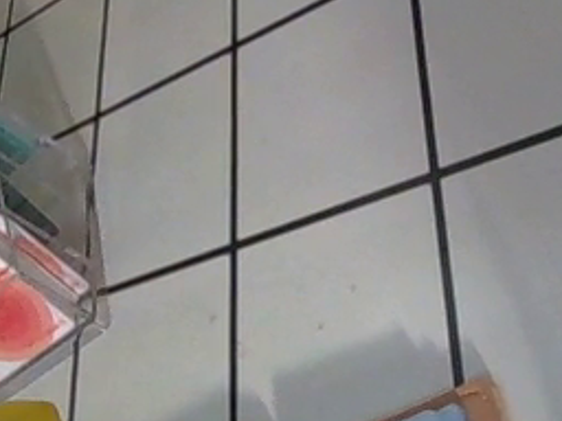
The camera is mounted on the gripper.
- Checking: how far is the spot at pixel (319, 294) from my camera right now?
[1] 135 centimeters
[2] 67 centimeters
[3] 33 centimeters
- 3
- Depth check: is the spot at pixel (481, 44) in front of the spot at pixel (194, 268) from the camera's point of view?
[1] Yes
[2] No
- 1
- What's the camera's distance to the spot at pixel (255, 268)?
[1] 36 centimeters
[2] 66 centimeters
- 1
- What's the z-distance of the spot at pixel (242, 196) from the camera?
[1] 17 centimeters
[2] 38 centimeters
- 2
